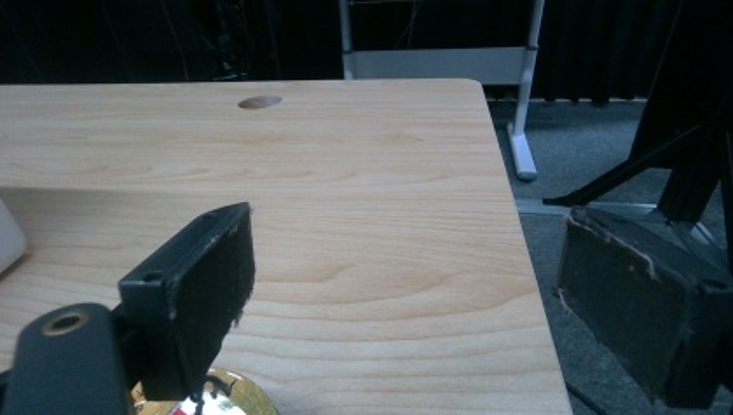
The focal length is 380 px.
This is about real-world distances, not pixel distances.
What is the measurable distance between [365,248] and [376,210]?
0.037 metres

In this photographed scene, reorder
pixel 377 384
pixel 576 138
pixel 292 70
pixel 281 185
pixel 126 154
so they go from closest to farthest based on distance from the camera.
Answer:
pixel 377 384, pixel 281 185, pixel 126 154, pixel 576 138, pixel 292 70

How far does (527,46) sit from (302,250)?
1.649m

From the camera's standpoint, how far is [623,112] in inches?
76.54

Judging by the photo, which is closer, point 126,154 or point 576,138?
point 126,154

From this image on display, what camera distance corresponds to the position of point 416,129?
341 millimetres

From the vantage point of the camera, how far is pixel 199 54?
5.373 ft

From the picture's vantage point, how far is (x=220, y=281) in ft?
0.263

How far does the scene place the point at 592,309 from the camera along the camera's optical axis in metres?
0.083

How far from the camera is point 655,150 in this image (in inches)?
40.46

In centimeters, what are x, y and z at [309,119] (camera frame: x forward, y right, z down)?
(37.6, -5.6, -8.7)

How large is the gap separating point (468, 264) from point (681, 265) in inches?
5.05

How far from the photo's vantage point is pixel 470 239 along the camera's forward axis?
209mm

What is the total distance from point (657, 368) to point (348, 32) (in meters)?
1.623

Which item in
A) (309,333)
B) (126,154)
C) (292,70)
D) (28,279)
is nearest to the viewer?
(309,333)

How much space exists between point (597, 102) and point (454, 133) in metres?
2.177

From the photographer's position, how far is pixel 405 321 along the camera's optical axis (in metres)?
0.165

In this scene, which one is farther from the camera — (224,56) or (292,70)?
(292,70)

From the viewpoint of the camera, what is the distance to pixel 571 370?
0.824 metres

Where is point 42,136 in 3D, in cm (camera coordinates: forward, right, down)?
(38.3, -32.9, -7.2)

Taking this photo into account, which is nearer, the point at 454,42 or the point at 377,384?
the point at 377,384

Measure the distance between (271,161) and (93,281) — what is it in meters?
0.147

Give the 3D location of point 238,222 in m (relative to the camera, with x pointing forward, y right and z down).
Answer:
(0.088, -0.030, 0.003)
